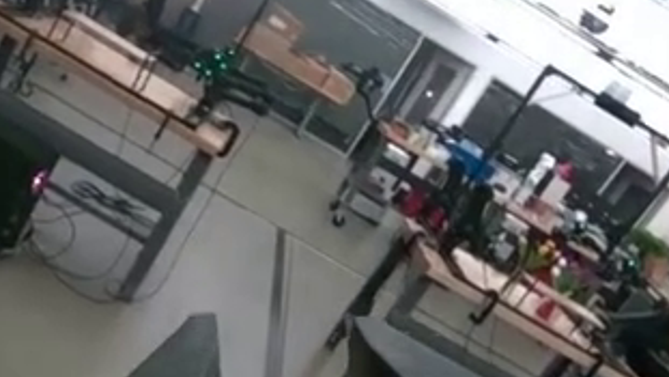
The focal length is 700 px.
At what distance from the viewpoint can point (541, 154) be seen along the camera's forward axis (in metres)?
4.249

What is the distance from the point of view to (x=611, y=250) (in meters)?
3.823

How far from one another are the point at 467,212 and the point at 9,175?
2139 mm

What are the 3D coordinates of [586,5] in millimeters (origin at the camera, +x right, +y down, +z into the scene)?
(1471, -1084, 4458)

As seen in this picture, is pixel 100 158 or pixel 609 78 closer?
pixel 100 158

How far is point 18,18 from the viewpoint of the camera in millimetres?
2767

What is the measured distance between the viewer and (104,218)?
306.7 cm

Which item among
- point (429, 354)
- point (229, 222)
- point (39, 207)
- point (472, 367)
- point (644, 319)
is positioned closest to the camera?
point (429, 354)

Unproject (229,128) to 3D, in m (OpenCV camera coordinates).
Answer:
(-0.483, -0.273, 3.147)

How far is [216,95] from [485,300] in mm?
1527

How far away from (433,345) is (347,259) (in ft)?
7.452

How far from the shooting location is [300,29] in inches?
191.74

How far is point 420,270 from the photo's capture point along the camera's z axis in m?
3.276

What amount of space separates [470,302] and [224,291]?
1285 millimetres

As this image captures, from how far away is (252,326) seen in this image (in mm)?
3571

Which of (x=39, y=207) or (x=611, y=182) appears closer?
(x=39, y=207)

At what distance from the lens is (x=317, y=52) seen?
4.902m

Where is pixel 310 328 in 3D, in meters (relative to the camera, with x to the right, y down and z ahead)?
(-0.142, 0.801, 3.986)

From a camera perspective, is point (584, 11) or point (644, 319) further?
point (584, 11)

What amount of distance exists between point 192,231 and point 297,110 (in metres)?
1.256

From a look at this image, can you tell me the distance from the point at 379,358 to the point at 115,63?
119.65 inches

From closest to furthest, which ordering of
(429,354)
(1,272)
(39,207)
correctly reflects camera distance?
(429,354)
(1,272)
(39,207)

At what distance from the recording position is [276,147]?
5491 mm
